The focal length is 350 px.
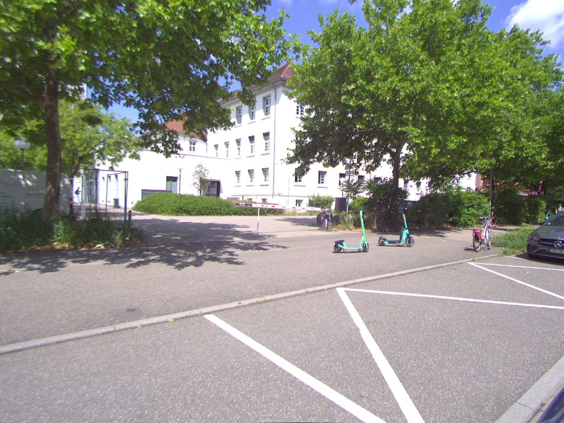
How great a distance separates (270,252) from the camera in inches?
349

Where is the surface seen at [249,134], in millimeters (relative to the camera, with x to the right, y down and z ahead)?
(-3183, -7340, 34873)

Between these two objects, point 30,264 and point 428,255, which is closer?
point 30,264

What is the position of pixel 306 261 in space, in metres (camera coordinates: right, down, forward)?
(0.55, 1.07, 7.86)

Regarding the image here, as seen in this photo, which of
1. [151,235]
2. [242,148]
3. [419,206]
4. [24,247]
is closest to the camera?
[24,247]

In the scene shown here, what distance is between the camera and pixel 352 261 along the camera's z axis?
26.5 ft

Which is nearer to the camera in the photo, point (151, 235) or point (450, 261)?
point (450, 261)

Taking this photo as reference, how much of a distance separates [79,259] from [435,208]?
1644 cm

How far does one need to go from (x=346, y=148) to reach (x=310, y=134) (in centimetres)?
210

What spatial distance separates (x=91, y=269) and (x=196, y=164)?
25031 millimetres

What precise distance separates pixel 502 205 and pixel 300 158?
49.1 ft

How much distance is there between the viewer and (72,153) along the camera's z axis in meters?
20.3

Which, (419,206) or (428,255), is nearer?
(428,255)

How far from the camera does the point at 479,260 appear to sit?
922cm

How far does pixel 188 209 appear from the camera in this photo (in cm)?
2322

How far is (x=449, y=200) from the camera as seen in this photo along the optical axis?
1943cm

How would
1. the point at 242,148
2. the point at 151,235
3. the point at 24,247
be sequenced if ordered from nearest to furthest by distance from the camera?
1. the point at 24,247
2. the point at 151,235
3. the point at 242,148

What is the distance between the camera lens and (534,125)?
20519mm

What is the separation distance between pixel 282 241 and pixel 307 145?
29.6 ft

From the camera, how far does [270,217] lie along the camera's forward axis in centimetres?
2363

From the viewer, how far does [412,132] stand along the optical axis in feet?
39.6

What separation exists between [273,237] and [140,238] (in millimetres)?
4012

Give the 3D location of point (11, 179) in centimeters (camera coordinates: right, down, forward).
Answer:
(-828, -94, 1116)
